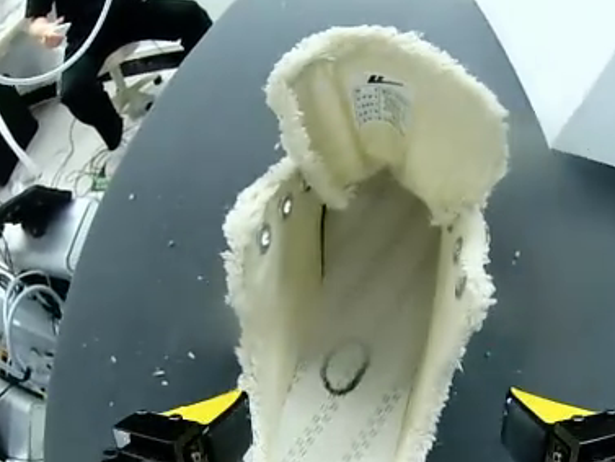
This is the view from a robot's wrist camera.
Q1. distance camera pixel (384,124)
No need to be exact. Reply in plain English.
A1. Pixel (384,124) lies at roughly 145 millimeters from the camera.

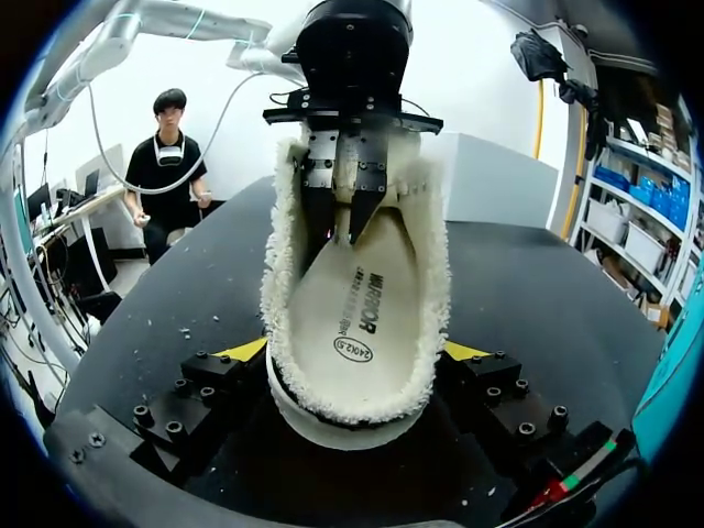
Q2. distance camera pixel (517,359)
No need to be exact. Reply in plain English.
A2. Pixel (517,359) lies at roughly 116 millimeters from the camera.

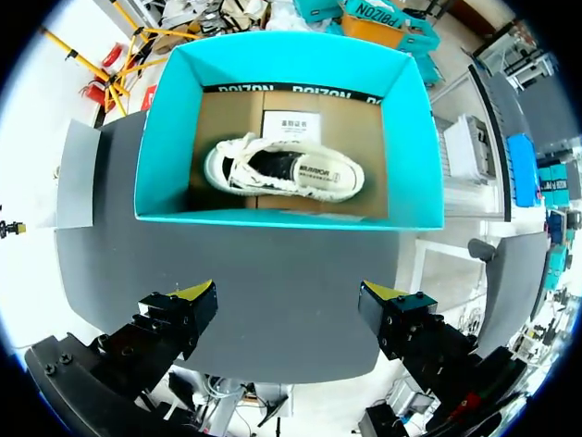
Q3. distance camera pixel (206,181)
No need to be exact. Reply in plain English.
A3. Pixel (206,181) lies at roughly 340 millimeters from the camera.

